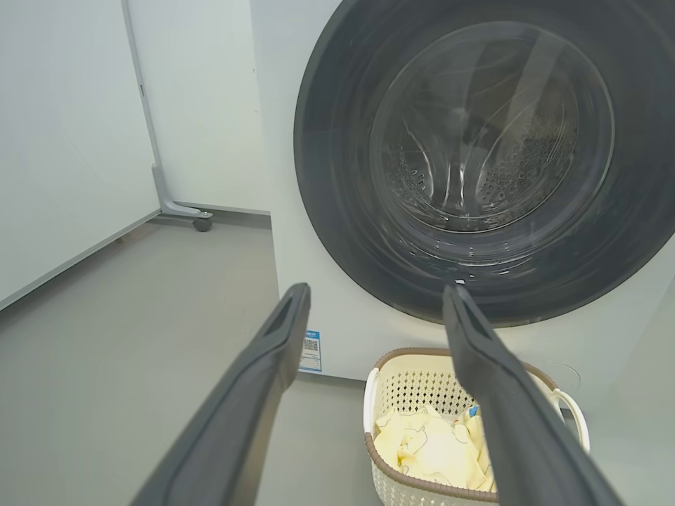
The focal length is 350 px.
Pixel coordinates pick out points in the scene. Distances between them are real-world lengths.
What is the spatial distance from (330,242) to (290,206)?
0.081 m

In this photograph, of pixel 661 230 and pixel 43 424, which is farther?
pixel 43 424

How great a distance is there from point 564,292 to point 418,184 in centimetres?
24.9

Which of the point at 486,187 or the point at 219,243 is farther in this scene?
the point at 219,243

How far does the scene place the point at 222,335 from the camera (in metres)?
0.813

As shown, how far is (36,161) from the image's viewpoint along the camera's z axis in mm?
839

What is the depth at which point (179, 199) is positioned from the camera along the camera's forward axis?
1281 millimetres

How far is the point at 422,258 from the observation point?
49.6cm

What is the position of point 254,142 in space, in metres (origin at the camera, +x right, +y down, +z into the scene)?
(-0.258, -0.346, 1.105)

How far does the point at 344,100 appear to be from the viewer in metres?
0.411

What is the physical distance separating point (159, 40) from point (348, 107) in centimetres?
91.2

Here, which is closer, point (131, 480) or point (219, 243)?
point (131, 480)

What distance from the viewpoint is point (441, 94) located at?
42.8 cm

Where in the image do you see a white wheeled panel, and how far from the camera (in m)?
(31, 176), 0.833 m

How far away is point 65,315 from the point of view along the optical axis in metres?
0.895

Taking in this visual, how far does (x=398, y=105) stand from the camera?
432 mm

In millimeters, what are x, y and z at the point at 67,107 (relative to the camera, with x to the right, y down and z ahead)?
(-663, -358, 889)

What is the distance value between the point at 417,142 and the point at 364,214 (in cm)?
12.5
